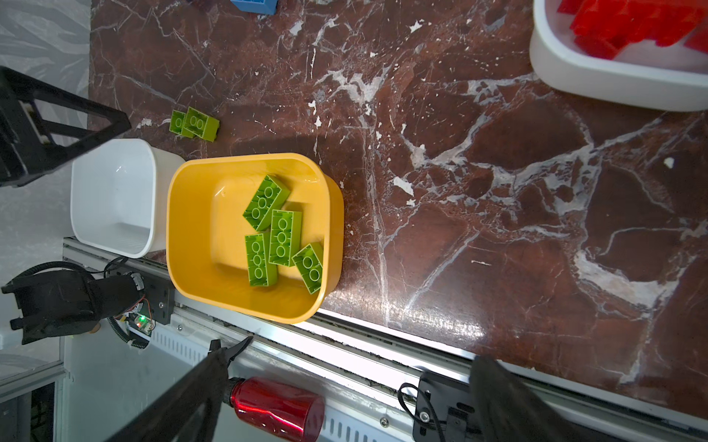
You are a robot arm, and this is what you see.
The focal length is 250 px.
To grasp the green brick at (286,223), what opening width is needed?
1.5 inches
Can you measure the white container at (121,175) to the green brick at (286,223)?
16.1 inches
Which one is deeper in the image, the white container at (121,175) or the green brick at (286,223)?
the white container
